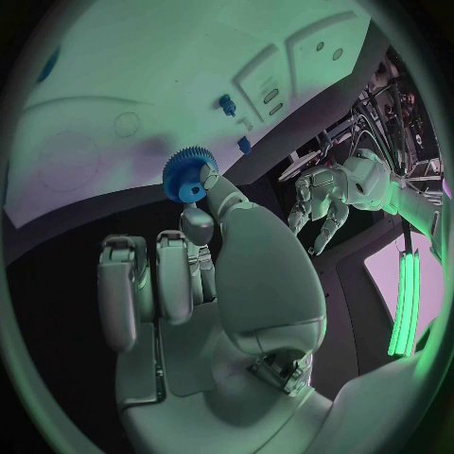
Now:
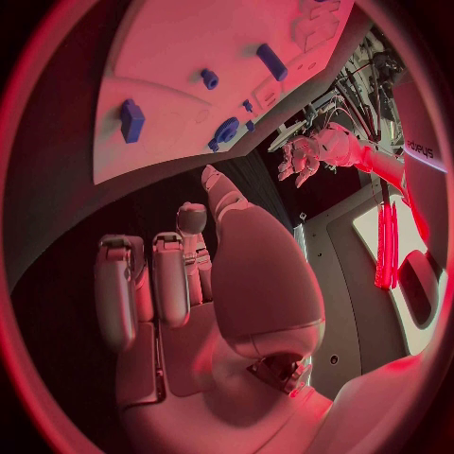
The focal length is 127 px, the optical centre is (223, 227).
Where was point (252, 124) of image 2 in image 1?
[248, 144]
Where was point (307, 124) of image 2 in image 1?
[322, 154]
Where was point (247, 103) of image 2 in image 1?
[227, 101]
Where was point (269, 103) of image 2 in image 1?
[271, 110]
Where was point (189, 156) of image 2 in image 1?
[147, 186]
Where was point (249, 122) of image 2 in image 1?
[243, 140]
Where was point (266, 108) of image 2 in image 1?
[268, 119]
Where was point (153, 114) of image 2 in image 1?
out of view
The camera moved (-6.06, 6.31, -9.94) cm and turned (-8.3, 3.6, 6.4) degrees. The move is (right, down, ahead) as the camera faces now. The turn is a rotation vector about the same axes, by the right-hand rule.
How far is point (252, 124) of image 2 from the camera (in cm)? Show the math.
In image 1: (248, 144)
Lens distortion: too large to triangulate
Depth ≈ 28.6 cm
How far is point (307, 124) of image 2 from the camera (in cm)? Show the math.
In image 1: (322, 154)
Lens distortion: too large to triangulate
Depth ≈ 107.6 cm
